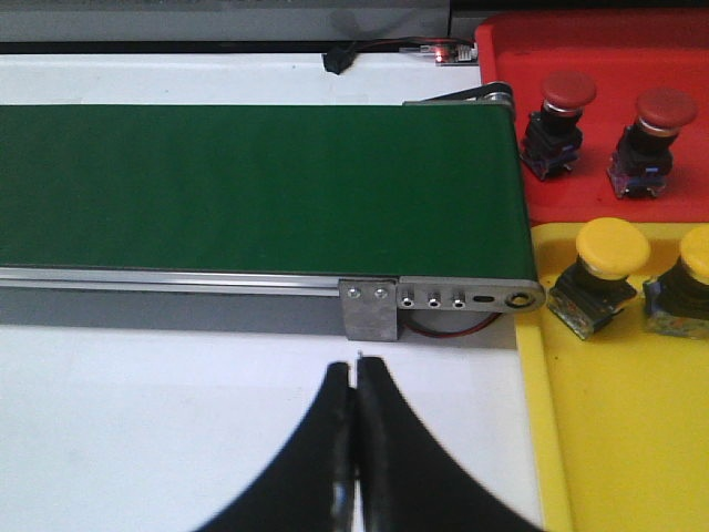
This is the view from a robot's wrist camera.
Please report the distance between the lens and the yellow tray at (618, 398). 32.5 cm or so.
Please report the distance between the lens and the red tray at (634, 50). 51.9 cm or so.
Please report the distance between the lens and the red cap at (567, 89). 38.2 cm or so.
Tell me if the red cap at (567, 89) would slide into a 9 cm opening without touching the sides. Yes
Could you tell me how far apart the red cap at (567, 89) and the red tray at (634, 50) really are? roughly 19.6 cm
